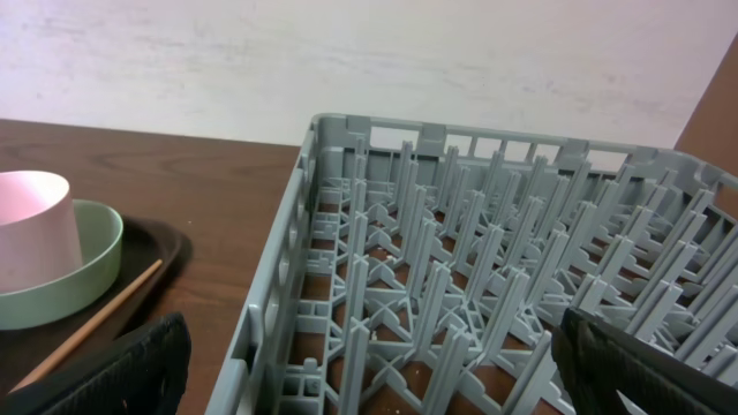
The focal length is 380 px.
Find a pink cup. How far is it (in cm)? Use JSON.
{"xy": [39, 238], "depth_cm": 24.7}
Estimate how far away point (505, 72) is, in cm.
55.2
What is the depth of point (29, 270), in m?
0.251
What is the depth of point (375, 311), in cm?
30.2
